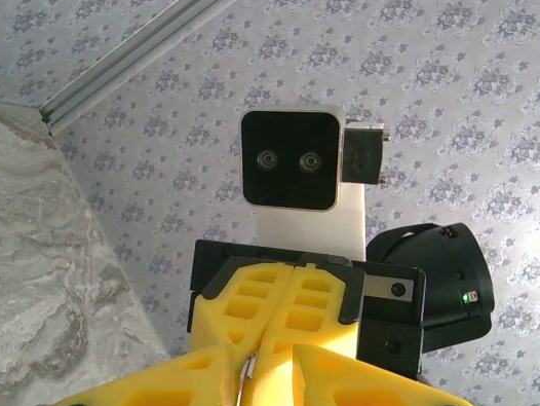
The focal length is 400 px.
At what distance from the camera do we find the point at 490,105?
2.046ft

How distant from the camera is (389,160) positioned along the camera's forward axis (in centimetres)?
66.8

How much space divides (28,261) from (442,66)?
26.79 inches

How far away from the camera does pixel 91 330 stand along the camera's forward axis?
590mm

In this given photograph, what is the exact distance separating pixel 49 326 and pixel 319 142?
525 mm

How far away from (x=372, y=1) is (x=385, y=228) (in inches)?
14.36

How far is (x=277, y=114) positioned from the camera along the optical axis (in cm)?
16.1

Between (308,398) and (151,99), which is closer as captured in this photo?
(308,398)

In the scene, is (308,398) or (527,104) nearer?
(308,398)

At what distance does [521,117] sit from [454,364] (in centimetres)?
40.9

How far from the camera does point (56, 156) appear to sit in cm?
71.4

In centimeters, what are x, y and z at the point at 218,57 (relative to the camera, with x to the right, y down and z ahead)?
(-9.2, -25.7, 71.4)

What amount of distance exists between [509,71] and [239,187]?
0.46 m

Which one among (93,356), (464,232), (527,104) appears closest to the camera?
(464,232)

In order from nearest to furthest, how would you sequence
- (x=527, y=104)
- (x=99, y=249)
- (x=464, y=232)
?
(x=464, y=232)
(x=527, y=104)
(x=99, y=249)

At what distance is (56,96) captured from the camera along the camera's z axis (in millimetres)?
753

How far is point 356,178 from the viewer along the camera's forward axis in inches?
6.86

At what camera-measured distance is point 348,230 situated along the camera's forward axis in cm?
18.8

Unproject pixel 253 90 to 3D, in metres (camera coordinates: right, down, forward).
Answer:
(-0.030, -0.195, 0.707)

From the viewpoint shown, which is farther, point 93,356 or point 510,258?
point 510,258

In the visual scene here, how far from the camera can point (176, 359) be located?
8.0cm

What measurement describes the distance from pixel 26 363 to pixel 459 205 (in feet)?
2.15

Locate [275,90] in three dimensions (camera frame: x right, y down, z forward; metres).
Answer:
(0.009, -0.192, 0.698)
